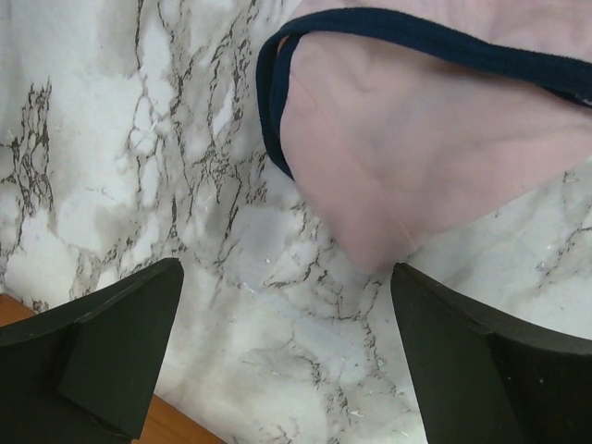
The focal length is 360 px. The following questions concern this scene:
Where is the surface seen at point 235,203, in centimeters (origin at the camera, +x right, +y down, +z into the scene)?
(-2.8, -1.0, 15.9)

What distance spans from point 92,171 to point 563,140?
0.626ft

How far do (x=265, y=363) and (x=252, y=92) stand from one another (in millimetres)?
131

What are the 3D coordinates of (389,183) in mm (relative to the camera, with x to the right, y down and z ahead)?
(35, -16, 138)

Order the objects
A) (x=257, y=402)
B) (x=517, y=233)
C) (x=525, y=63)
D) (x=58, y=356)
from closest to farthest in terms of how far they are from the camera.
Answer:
(x=58, y=356) < (x=525, y=63) < (x=517, y=233) < (x=257, y=402)

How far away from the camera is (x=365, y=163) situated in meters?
0.138

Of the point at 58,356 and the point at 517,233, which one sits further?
the point at 517,233

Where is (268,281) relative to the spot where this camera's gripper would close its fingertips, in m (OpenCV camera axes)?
(-0.007, 0.007, 0.019)

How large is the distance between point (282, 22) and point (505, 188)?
0.099 meters

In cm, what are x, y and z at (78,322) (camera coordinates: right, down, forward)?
(-5.1, 2.2, 8.2)

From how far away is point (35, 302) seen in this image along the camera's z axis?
209 millimetres

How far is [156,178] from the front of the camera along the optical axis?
0.163 meters

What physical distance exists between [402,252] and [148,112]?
0.398 ft

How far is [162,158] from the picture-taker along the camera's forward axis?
159 millimetres

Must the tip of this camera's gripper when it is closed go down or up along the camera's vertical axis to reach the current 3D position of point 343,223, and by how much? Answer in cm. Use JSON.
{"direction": "up", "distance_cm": 2.0}

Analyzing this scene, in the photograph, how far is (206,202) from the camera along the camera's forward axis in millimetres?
161

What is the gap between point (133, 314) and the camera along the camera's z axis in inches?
4.21

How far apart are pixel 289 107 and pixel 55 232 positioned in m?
0.142

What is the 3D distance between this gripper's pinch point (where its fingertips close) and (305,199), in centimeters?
3.1

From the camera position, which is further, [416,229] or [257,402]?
[257,402]

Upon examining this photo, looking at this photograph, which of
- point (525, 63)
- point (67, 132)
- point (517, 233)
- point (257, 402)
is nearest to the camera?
point (525, 63)

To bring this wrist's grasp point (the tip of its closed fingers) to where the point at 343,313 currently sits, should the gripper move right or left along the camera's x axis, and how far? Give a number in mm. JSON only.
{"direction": "right", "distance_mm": 27}

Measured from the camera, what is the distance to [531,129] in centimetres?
11.8

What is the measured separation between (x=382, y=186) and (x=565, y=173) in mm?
63

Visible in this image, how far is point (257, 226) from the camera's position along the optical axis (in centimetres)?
16.0

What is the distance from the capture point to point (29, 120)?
167 millimetres

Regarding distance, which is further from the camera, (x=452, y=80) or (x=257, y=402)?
(x=257, y=402)
